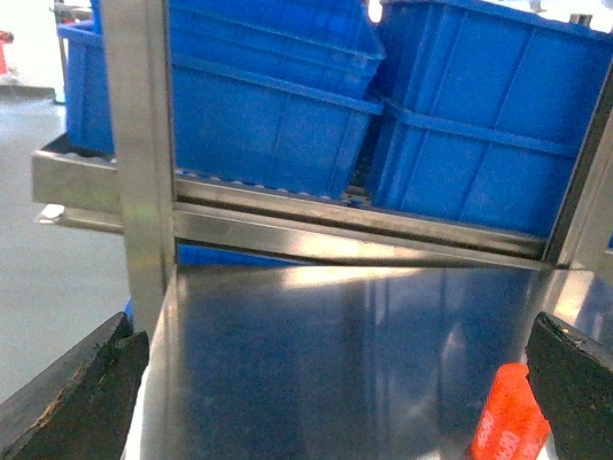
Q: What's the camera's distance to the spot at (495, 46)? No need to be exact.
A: ~63 centimetres
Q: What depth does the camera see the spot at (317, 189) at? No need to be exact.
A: ~76 centimetres
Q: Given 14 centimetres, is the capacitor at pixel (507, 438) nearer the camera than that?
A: No
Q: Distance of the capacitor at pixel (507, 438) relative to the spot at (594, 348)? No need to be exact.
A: ~31 centimetres
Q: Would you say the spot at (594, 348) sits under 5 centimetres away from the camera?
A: No
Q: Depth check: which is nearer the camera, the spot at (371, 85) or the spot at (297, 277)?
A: The spot at (297, 277)
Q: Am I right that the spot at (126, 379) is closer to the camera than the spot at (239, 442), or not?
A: Yes
